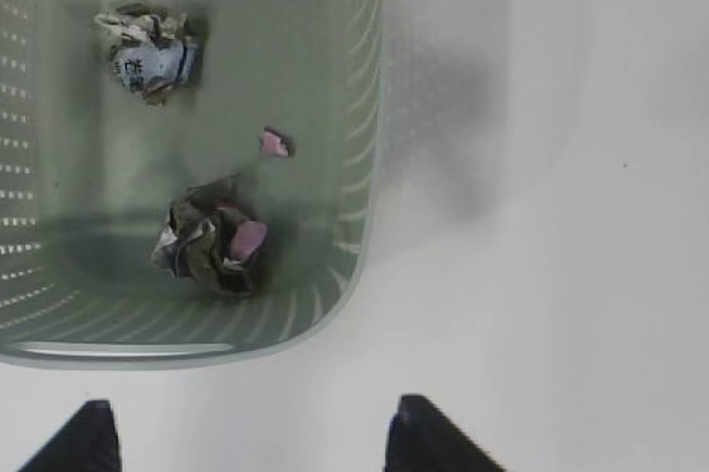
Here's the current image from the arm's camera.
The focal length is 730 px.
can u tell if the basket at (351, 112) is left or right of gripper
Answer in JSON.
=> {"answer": "right"}
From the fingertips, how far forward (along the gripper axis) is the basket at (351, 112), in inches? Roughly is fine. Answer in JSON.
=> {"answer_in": 7}
